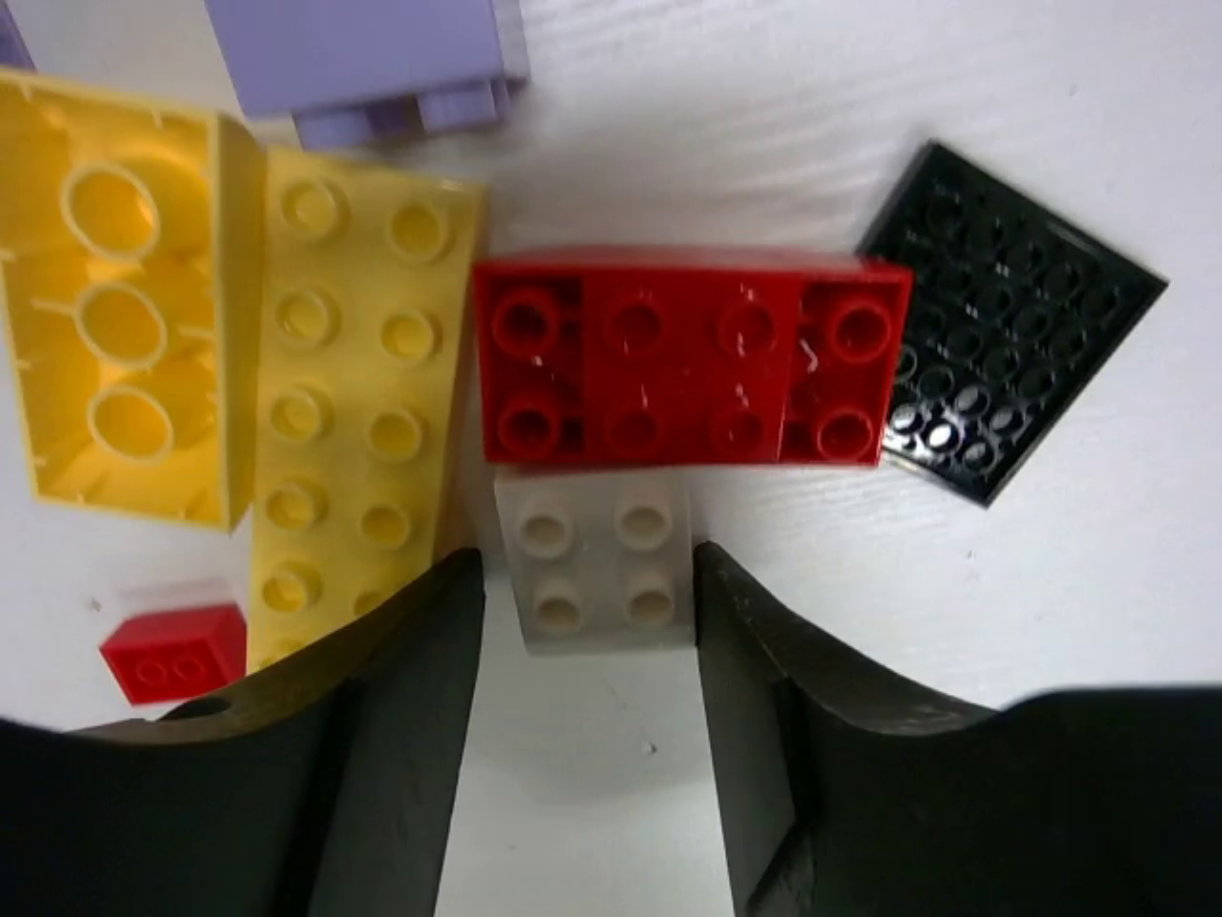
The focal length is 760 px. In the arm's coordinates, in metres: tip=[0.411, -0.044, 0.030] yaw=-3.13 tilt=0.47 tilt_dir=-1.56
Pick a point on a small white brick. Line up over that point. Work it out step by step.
Small white brick: at (594, 562)
Where the gripper would land: (588, 561)
Error right in the image ≈ 0.002 m
Error up in the image ≈ 0.007 m
Image right, in the arm's axes = (cos(yaw), sin(yaw)) = (cos(-3.13), sin(-3.13)) = (-1.000, -0.012)
Image up, in the arm's axes = (-sin(yaw), cos(yaw)) = (0.012, -1.000)
Move = error right × image right + error up × image up = 0.002 × (-1.000, -0.012) + 0.007 × (0.012, -1.000) = (-0.002, -0.007) m
Goal = tip + move = (0.411, -0.044) + (-0.002, -0.007) = (0.409, -0.051) m
Length of the move = √((-0.002)² + (-0.007)²) = 0.007 m
Lined up to begin with (within 0.02 m)? 0.007 < 0.02, so yes
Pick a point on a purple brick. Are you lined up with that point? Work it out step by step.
Purple brick: at (373, 60)
Where the gripper would land: (588, 561)
Error right in the image ≈ -0.021 m
Error up in the image ≈ 0.085 m
Image right, in the arm's axes = (cos(yaw), sin(yaw)) = (cos(-3.13), sin(-3.13)) = (-1.000, -0.012)
Image up, in the arm's axes = (-sin(yaw), cos(yaw)) = (0.012, -1.000)
Move = error right × image right + error up × image up = -0.021 × (-1.000, -0.012) + 0.085 × (0.012, -1.000) = (0.022, -0.085) m
Goal = tip + move = (0.411, -0.044) + (0.022, -0.085) = (0.433, -0.129) m
Length of the move = √(0.022² + (-0.085)²) = 0.088 m
Lined up (within 0.02 m)? 0.088 ≥ 0.02, so no
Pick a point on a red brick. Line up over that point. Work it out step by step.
Red brick: at (688, 362)
Where the gripper would land: (588, 561)
Error right in the image ≈ 0.018 m
Error up in the image ≈ 0.045 m
Image right, in the arm's axes = (cos(yaw), sin(yaw)) = (cos(-3.13), sin(-3.13)) = (-1.000, -0.012)
Image up, in the arm's axes = (-sin(yaw), cos(yaw)) = (0.012, -1.000)
Move = error right × image right + error up × image up = 0.018 × (-1.000, -0.012) + 0.045 × (0.012, -1.000) = (-0.017, -0.045) m
Goal = tip + move = (0.411, -0.044) + (-0.017, -0.045) = (0.394, -0.089) m
Length of the move = √((-0.017)² + (-0.045)²) = 0.048 m
Lined up to begin with (within 0.02 m)? 0.048 ≥ 0.02, so no
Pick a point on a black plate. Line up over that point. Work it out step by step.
Black plate: at (1003, 325)
Where the gripper would land: (588, 561)
Error right in the image ≈ 0.074 m
Error up in the image ≈ 0.046 m
Image right, in the arm's axes = (cos(yaw), sin(yaw)) = (cos(-3.13), sin(-3.13)) = (-1.000, -0.012)
Image up, in the arm's axes = (-sin(yaw), cos(yaw)) = (0.012, -1.000)
Move = error right × image right + error up × image up = 0.074 × (-1.000, -0.012) + 0.046 × (0.012, -1.000) = (-0.073, -0.047) m
Goal = tip + move = (0.411, -0.044) + (-0.073, -0.047) = (0.338, -0.091) m
Length of the move = √((-0.073)² + (-0.047)²) = 0.087 m
Lined up to begin with (within 0.02 m)? 0.087 ≥ 0.02, so no
